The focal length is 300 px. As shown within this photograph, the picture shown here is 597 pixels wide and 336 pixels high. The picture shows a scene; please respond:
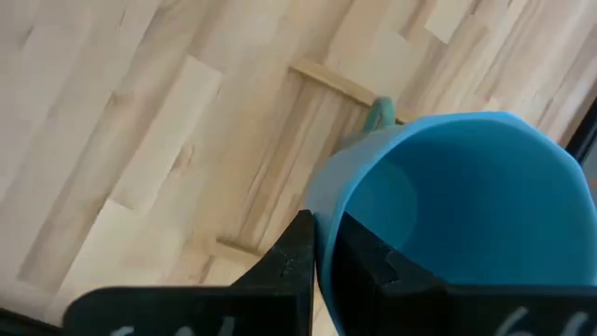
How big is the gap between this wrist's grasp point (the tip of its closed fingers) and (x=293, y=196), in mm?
277

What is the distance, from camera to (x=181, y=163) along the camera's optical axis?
35.4 centimetres

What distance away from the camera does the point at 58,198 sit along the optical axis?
0.333 m

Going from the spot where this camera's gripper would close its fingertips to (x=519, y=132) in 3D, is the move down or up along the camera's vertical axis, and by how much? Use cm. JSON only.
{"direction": "up", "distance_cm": 3.1}

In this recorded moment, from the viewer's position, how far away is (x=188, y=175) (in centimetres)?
35.8

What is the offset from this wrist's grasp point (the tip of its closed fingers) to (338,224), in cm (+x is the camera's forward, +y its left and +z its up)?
(-2.8, -0.1, 0.4)

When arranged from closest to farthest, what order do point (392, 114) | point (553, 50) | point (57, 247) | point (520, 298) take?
point (520, 298)
point (392, 114)
point (57, 247)
point (553, 50)

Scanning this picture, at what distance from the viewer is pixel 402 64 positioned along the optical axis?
1.279ft

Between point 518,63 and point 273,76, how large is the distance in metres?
0.349

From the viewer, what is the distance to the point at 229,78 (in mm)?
350

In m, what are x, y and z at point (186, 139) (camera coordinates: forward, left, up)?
(0.351, 0.127, 0.036)

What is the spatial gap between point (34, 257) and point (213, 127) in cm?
24.6

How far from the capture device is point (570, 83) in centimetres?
44.7

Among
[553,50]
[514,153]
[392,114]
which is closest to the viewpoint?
[514,153]

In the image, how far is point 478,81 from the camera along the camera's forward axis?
41.6cm

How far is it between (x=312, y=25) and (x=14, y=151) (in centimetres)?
35.4

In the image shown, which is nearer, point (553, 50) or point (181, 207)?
point (181, 207)

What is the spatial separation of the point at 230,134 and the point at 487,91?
1.173 feet

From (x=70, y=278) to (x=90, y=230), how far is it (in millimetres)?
63

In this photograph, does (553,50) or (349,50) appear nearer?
(349,50)

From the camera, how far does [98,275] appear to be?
0.354 m

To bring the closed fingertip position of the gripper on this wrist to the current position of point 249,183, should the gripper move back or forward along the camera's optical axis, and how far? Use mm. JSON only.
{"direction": "forward", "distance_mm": 262}

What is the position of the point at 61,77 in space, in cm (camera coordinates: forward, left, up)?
(31.6, 24.6, 9.8)

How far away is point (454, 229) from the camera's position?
0.138 metres

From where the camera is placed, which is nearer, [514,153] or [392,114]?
[514,153]

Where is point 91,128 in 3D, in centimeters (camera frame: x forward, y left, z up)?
(32.9, 22.3, 4.6)

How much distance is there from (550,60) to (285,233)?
54.0 cm
